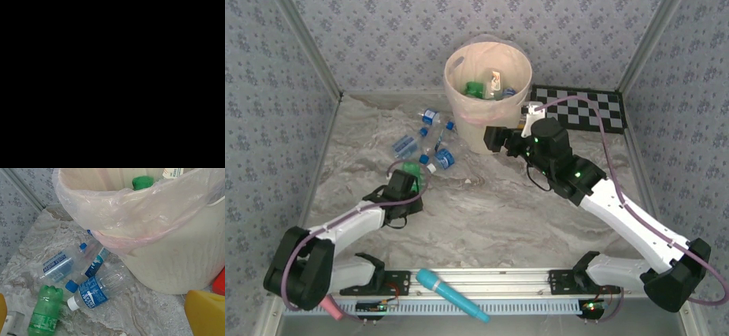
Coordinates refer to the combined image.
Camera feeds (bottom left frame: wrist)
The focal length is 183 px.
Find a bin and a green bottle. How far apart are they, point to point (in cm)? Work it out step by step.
Bin: pixel (177, 255), depth ≈ 24.8 cm
Green bottle: pixel (44, 316), depth ≈ 41.9 cm
Offset in the image plane ≈ 28.1 cm
Depth offset = 41.9 − 24.8 = 17.1 cm
Total distance = √(offset in the image plane² + depth offset²) = √(28.1² + 17.1²) = 32.9 cm
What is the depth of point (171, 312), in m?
0.361
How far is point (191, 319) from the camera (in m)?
0.089
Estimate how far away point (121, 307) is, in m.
0.410
